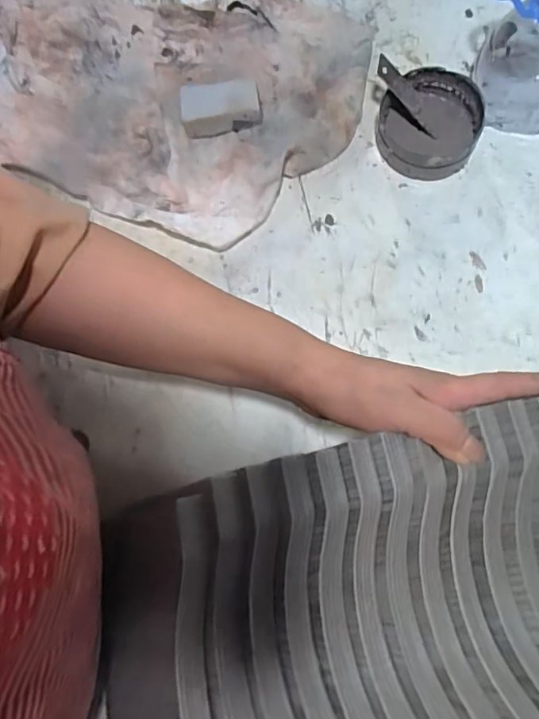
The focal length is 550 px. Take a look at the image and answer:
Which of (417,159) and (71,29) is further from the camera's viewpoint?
(71,29)

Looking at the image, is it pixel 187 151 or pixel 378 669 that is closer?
pixel 378 669

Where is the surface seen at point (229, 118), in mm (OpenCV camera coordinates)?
(-36, -221, 490)

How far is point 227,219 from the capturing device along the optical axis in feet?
1.57

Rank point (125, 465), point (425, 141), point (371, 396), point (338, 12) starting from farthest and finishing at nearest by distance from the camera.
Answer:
1. point (338, 12)
2. point (425, 141)
3. point (125, 465)
4. point (371, 396)

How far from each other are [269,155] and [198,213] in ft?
0.27

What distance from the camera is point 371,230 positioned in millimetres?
472

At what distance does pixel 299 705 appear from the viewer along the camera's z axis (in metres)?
0.30

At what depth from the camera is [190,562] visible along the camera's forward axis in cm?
31.1

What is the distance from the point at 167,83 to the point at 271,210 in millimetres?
166

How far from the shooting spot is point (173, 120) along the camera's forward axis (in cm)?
49.4

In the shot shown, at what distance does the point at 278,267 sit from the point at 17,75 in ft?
1.01

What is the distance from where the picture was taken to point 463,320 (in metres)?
0.45

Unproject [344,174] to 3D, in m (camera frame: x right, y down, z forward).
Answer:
(0.071, -0.173, 0.491)

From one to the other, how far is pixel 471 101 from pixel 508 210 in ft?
0.35

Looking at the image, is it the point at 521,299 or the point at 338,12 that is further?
the point at 338,12

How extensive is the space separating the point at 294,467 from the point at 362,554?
0.198 feet

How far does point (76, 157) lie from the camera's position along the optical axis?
511mm

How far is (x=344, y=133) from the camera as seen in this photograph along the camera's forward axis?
48.2 centimetres

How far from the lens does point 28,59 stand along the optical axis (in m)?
0.52

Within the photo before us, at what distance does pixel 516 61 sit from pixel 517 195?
15.6 centimetres

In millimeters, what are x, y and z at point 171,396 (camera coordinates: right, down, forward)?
(-76, 27, 456)

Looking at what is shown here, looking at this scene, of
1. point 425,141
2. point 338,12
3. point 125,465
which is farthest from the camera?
point 338,12
